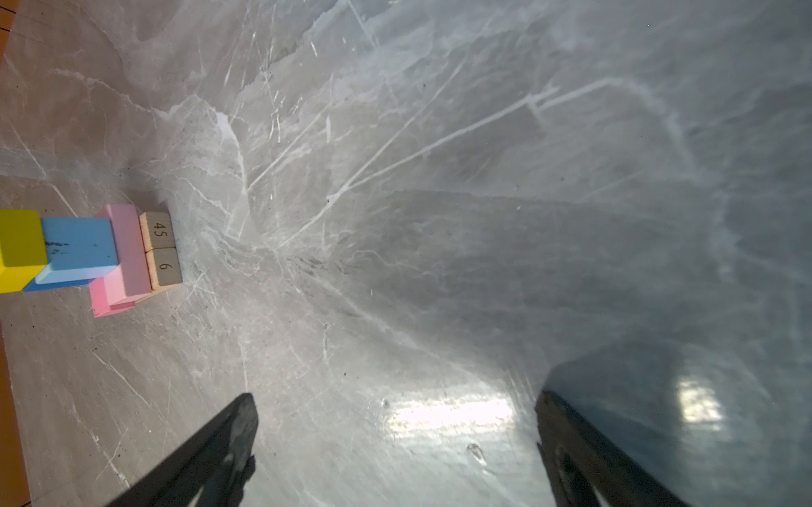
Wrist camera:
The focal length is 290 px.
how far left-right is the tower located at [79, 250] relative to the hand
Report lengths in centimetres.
For the tower located at [79, 250]: 18.6 cm to the left.

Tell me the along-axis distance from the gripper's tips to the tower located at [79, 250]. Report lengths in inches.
3.5 in or so.

